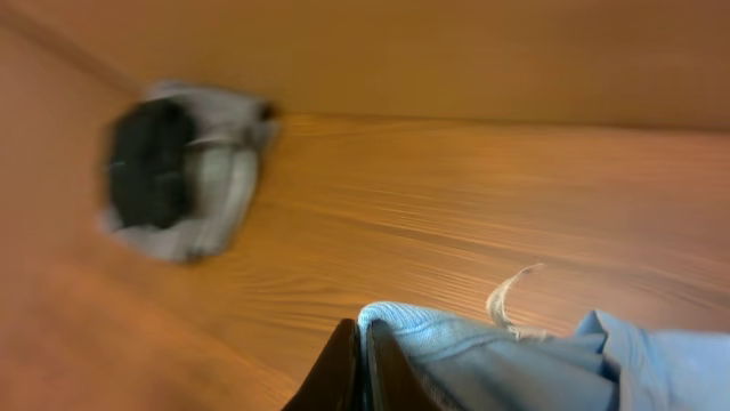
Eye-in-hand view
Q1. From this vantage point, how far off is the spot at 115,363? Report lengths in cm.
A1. 57.4 cm

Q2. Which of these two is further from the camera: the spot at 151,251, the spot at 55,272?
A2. the spot at 55,272

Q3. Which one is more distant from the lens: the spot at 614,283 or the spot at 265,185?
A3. the spot at 265,185

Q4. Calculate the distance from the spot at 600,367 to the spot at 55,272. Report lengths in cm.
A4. 95.1 cm

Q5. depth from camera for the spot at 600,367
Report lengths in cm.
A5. 31.9 cm

